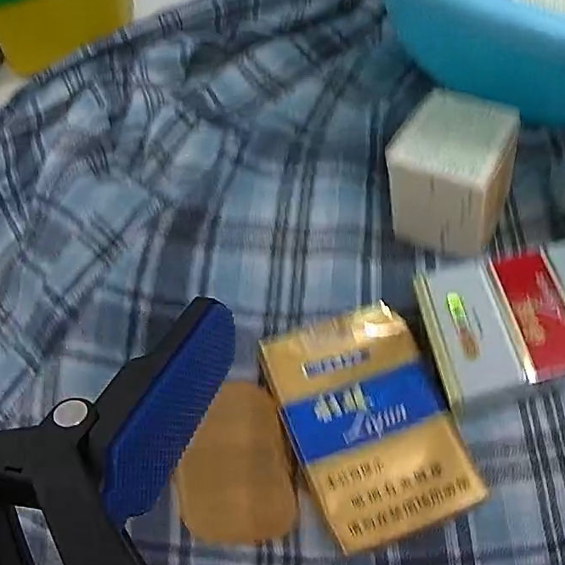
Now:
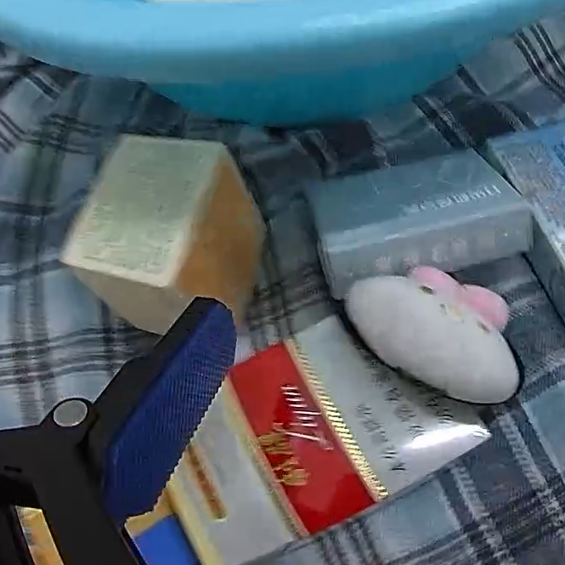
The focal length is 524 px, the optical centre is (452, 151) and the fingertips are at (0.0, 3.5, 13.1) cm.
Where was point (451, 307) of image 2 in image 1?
out of view
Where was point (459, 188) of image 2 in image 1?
out of view
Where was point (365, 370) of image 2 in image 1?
out of view
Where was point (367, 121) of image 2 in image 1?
out of view
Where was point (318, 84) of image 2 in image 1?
out of view
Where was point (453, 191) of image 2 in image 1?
out of view
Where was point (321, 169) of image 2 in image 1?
[556, 157]
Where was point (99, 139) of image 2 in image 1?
[370, 97]
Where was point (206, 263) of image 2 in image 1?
[496, 188]
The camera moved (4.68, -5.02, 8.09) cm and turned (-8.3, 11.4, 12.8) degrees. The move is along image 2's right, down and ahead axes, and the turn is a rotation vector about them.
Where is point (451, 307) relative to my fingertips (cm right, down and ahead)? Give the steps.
Same point in image 1: out of view, so can't triangulate
Estimated depth: about 12.6 cm
Right of the camera: about 0.0 cm
Down from the camera: about 3.9 cm
From the fingertips = (right, down, depth) - fingertips = (0.0, 3.9, 12.6) - (0.0, 3.5, 13.1) = (0.0, 0.4, -0.5) cm
Between the fingers? yes
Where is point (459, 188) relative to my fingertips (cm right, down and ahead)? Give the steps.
Same point in image 1: out of view, so can't triangulate
Estimated depth: about 18.0 cm
Right of the camera = (x - centre x) * depth / focal length = (459 - 452) * 18.0 / 524 = 0.2 cm
Down from the camera = (y - centre y) * depth / focal length = (188 - 151) * 18.0 / 524 = 1.3 cm
From the fingertips = (right, down, depth) - fingertips = (0.2, 1.3, 18.0) - (0.0, 3.5, 13.1) = (0.2, -2.2, 4.9) cm
Between the fingers? no
